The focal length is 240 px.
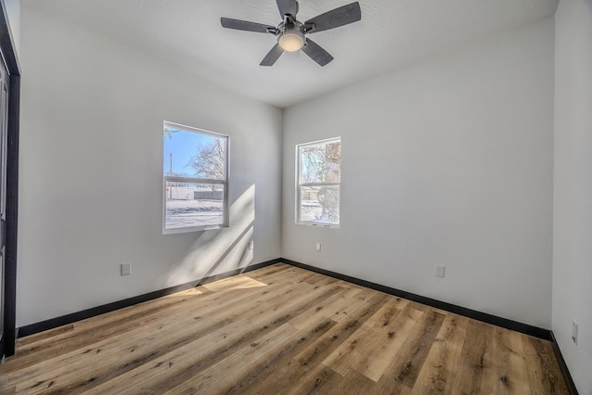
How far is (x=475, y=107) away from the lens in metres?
2.35

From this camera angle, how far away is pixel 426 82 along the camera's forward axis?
105 inches

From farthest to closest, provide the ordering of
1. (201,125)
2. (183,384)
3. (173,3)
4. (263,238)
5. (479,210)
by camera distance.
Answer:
(263,238) → (201,125) → (479,210) → (173,3) → (183,384)

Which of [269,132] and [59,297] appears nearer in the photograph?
[59,297]

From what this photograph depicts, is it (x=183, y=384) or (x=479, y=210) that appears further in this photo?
(x=479, y=210)

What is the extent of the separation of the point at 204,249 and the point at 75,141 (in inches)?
69.3

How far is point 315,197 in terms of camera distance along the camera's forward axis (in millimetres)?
3851

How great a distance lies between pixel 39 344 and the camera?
1884 mm

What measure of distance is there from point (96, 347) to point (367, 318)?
90.3 inches

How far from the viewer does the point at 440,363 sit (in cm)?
172

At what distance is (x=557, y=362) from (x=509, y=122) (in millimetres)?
1915

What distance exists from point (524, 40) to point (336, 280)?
3.19 metres

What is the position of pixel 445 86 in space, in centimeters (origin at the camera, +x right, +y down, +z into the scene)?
(157, -116, 253)

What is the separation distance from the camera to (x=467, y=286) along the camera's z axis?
7.90 ft

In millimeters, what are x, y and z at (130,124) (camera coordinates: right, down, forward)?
(-1738, -765, 2539)

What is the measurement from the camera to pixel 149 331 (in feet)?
6.88

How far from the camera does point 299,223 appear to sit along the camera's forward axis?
3987mm

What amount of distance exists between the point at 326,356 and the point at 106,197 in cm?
248

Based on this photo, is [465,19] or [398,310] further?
[398,310]

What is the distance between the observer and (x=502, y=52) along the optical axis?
7.29 ft

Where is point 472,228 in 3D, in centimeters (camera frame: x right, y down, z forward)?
(174, 30, 237)

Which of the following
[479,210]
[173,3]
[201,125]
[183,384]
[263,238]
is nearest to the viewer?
[183,384]

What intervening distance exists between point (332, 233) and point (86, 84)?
127 inches
